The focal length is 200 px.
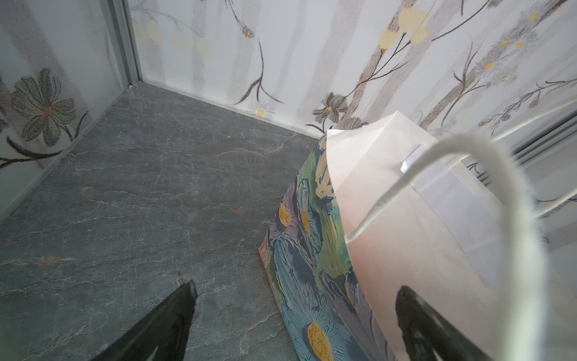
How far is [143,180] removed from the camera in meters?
0.345

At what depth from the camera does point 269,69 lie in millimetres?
503

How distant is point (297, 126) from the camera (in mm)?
616

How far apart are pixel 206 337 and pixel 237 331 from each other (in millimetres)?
40

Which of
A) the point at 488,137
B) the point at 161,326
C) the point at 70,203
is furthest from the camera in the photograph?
the point at 488,137

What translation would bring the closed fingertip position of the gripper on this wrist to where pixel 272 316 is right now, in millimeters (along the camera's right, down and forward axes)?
(-34, 142, 207)

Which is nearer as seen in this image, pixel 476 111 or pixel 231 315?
pixel 231 315

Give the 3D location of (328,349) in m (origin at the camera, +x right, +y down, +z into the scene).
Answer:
(0.029, 0.141, 0.179)

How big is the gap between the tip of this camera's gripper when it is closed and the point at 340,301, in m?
0.064

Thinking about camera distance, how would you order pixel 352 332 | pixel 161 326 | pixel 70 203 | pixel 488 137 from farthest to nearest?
pixel 488 137, pixel 70 203, pixel 352 332, pixel 161 326

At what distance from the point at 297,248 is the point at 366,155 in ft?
0.379

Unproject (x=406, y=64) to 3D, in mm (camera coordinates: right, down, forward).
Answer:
(278, -266, 505)

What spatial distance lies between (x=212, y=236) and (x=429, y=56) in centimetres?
61.3

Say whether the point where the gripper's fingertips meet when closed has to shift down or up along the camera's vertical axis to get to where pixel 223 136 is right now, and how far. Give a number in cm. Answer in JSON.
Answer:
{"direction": "up", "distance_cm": 14.4}

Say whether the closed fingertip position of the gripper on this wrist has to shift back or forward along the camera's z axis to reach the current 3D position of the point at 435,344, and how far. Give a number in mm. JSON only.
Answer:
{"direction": "back", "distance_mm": 27}

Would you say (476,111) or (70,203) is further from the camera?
(476,111)

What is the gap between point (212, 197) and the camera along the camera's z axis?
37.4 cm

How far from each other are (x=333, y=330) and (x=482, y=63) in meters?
0.677

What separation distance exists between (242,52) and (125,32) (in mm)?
235

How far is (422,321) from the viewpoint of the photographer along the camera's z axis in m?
0.074

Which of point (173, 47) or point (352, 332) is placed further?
point (173, 47)

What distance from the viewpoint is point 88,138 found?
1.153ft

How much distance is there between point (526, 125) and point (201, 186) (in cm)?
97.1

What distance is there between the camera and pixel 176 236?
315 millimetres

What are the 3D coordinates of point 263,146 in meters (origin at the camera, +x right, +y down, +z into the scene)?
(-0.078, -0.073, 0.500)

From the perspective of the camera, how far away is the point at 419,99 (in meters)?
0.571

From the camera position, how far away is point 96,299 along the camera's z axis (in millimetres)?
245
